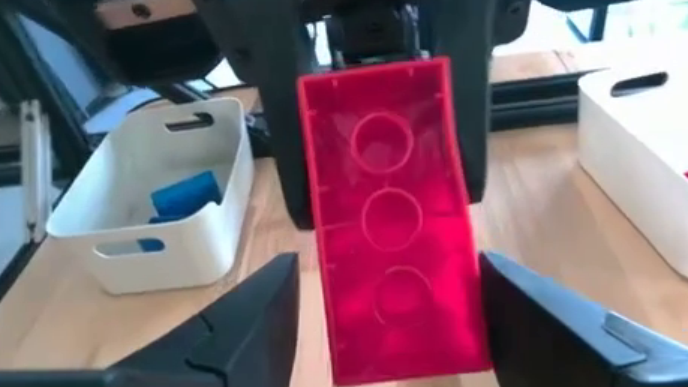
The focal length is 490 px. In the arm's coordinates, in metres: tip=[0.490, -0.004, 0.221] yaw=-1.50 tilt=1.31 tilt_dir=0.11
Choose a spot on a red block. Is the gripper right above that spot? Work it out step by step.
Red block: pixel (388, 195)
Where the gripper would land: (394, 271)
Offset right in the image ≈ 0.001 m
Offset up in the image ≈ 0.004 m
Image right, in the arm's axes = (cos(yaw), sin(yaw)) = (cos(-1.50), sin(-1.50)) = (0.071, -0.997)
Image up, in the arm's axes = (-sin(yaw), cos(yaw)) = (0.997, 0.071)
Move = offset right · image right + offset up · image up = 0.001 · (0.071, -0.997) + 0.004 · (0.997, 0.071) = (0.004, -0.001) m
New position = tip + move = (0.490, -0.004) + (0.004, -0.001) = (0.494, -0.005) m
Distance to move = √(0.004² + (-0.001)²) = 0.004 m
Lined up (within 0.02 m)? 0.004 < 0.02, so yes
